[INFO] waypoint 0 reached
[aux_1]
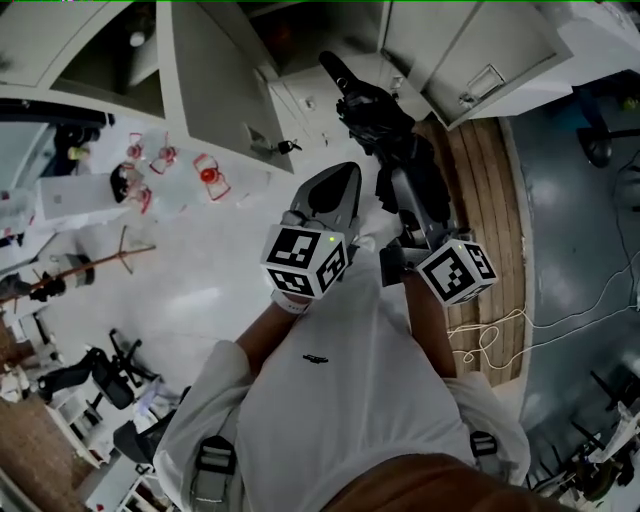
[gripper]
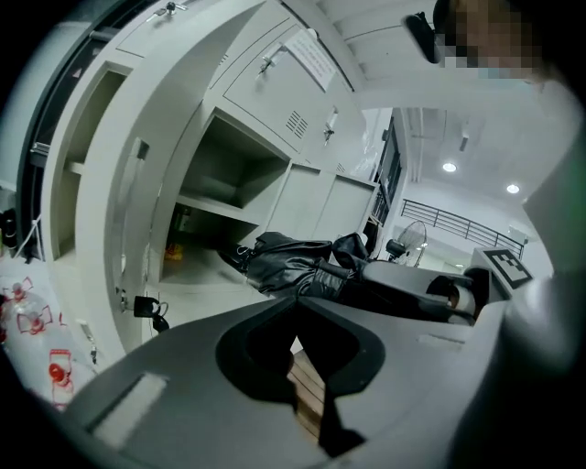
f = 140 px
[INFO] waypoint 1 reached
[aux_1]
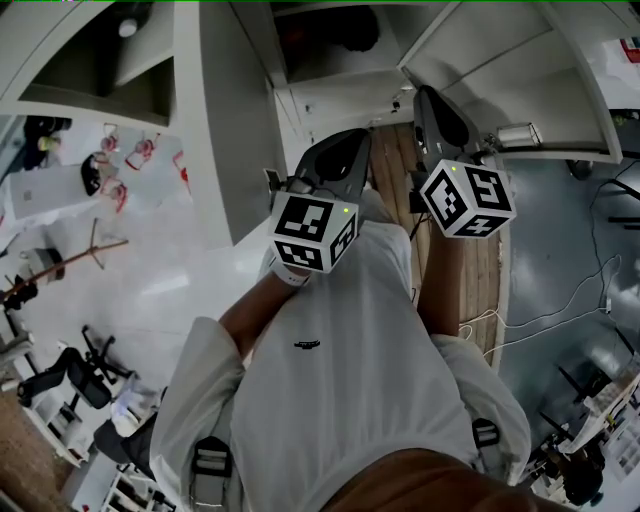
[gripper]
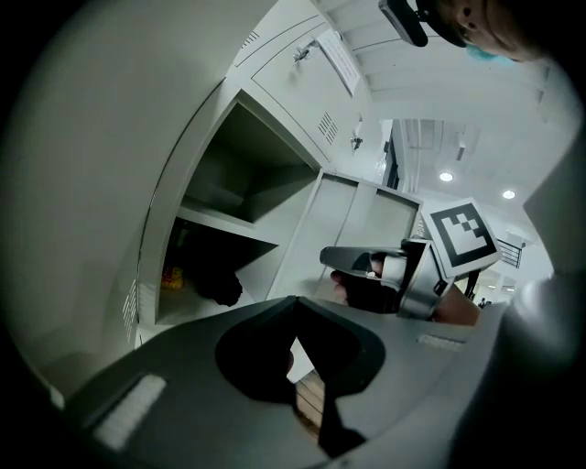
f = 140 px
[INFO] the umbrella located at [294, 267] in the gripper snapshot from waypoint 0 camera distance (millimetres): 153
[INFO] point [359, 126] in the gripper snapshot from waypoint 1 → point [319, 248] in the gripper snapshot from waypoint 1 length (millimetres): 436
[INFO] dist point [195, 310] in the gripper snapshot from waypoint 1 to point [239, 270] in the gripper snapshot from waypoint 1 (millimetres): 233
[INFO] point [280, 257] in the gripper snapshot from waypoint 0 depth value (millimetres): 163
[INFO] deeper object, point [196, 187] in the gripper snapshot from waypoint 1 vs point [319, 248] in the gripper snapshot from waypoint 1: point [196, 187] in the gripper snapshot from waypoint 1
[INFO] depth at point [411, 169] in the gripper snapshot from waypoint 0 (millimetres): 3912
